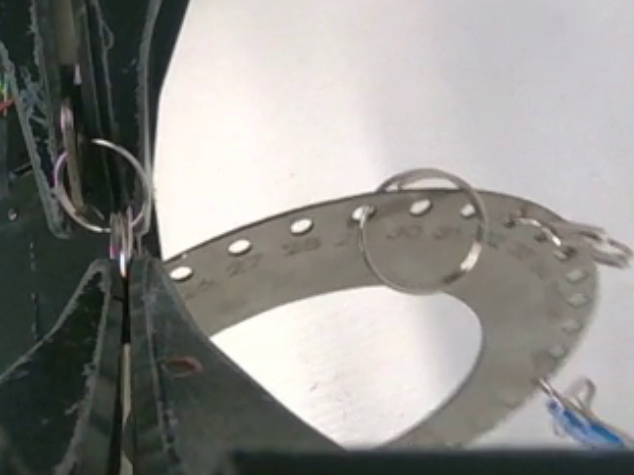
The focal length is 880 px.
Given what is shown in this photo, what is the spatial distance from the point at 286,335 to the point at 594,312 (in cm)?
13.3

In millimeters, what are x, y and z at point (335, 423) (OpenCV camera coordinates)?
(6, 80, 398)

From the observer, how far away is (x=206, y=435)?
3.06 inches

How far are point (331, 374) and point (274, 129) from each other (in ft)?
0.465

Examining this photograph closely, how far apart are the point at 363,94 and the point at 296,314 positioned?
4.74 inches

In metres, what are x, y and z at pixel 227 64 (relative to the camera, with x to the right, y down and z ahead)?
(-0.053, -0.102, 0.513)

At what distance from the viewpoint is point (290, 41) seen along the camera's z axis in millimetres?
500

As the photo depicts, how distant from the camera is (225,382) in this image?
0.305ft

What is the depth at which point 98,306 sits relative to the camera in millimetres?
116

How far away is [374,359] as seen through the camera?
1.321 feet

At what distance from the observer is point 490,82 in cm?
43.5

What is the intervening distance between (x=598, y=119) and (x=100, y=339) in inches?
13.40

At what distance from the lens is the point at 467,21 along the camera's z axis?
454 millimetres

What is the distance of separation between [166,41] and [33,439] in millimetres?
97

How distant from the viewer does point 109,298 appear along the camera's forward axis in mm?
119

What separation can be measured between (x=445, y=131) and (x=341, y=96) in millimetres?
63

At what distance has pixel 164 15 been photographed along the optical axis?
152 millimetres

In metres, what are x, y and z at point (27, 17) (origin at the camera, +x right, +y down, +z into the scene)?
(-0.046, -0.035, 0.134)

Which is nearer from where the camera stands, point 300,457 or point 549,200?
point 300,457
